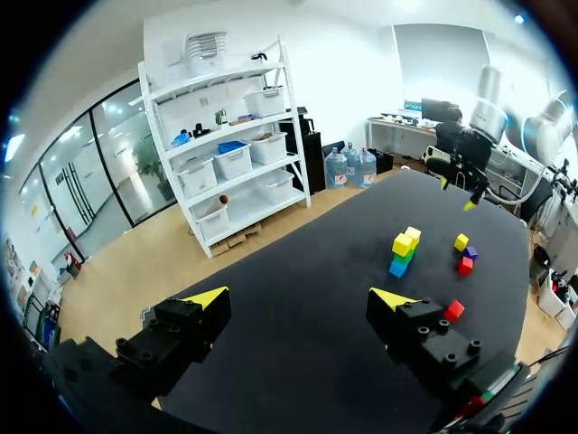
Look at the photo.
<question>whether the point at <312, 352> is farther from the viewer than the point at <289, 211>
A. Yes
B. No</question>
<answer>B.</answer>
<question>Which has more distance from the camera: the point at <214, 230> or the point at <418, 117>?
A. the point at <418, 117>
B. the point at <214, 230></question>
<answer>A.</answer>
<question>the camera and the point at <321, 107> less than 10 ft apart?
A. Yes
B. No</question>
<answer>A.</answer>
